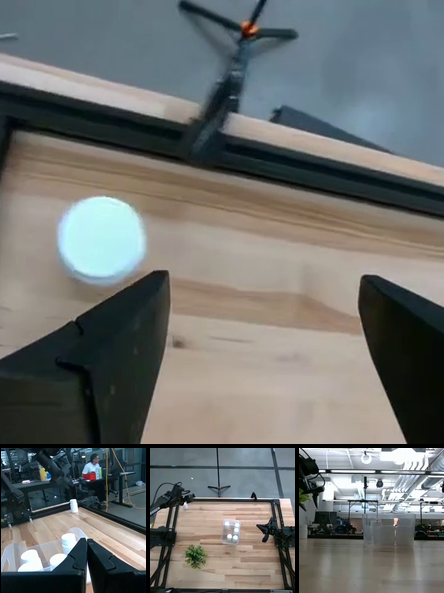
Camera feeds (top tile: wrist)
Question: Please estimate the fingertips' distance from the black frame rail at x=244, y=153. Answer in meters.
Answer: 0.169 m

